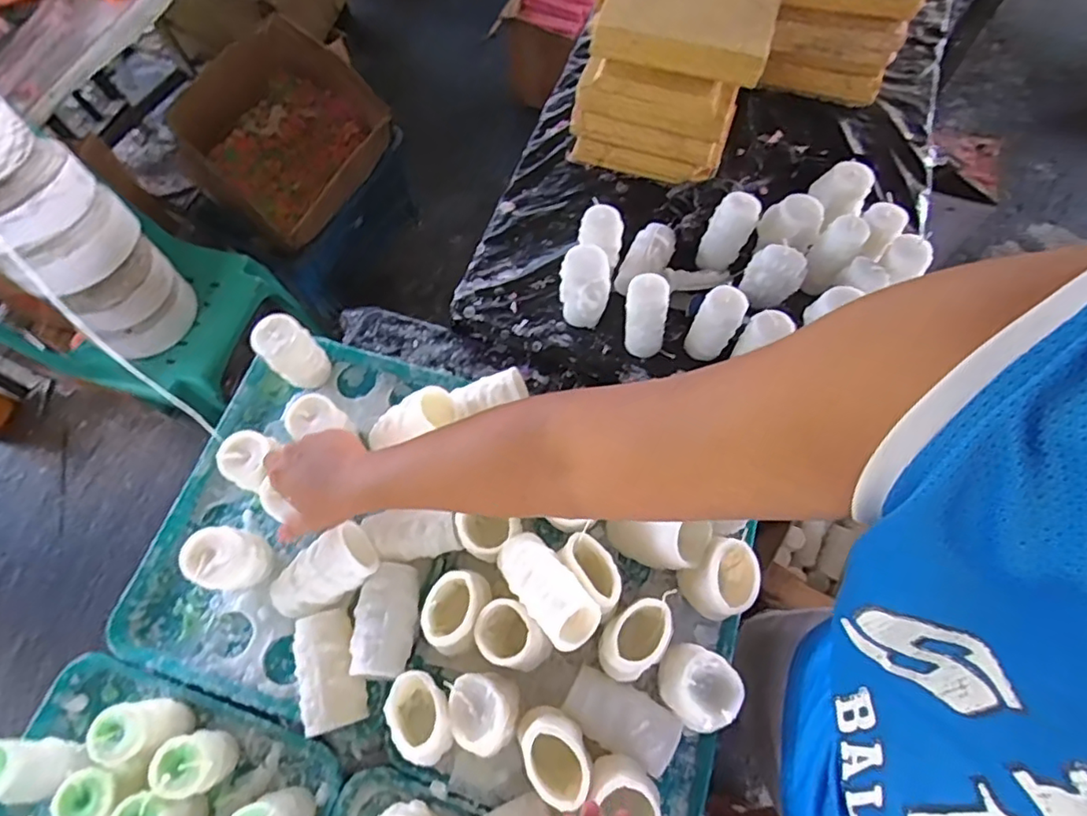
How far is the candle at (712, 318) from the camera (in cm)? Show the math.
Edge pixels: (734, 287), (696, 360)
Physical span ≈ 10.2 cm
Span in the image = √((734 − 696)² + (360 − 287)²) = 82 px
Focal length ≈ 590 px
Distance = focal length × physical span / span in the image = 590 × 10.2 / 82 = 73.4 cm
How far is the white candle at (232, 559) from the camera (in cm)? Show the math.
Edge pixels: (178, 559), (273, 559)
Physical span ≈ 10.8 cm
Span in the image = 273 − 178 = 95 px
Distance = focal length × physical span / span in the image = 590 × 10.8 / 95 = 67.1 cm
